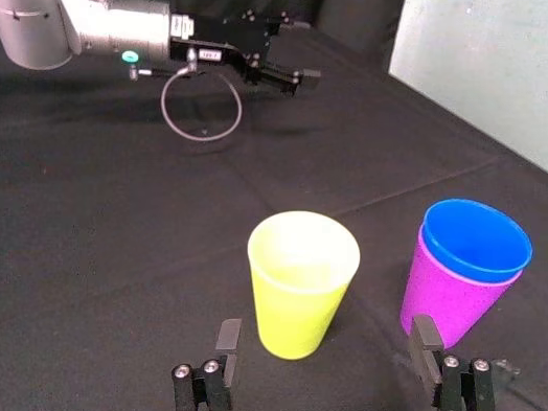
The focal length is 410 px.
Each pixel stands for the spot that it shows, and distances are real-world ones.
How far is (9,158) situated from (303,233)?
0.319 meters

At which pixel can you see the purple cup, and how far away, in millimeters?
(454,303), 238 millimeters

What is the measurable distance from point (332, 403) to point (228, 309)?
0.095 meters

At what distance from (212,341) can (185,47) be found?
274 mm

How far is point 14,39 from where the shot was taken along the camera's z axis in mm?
367

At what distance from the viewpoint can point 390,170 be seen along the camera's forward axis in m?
0.453

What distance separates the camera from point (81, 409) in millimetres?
237

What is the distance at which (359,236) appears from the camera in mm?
366

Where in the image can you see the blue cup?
[477,243]

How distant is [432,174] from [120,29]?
0.347 m

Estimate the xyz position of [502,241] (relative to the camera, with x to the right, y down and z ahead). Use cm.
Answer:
(14.7, 2.3, 25.5)

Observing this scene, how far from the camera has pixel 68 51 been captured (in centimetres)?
39.8

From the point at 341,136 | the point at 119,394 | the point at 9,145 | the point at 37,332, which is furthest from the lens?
the point at 341,136

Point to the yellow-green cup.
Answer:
(302,283)

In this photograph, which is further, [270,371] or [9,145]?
[9,145]

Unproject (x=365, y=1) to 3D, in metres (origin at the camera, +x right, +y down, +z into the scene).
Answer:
(0.195, -0.435, 0.863)

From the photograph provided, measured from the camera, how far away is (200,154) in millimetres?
446

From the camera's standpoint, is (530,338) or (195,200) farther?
(195,200)

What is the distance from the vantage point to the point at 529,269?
1.139 ft

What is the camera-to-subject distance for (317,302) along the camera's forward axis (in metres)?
0.217
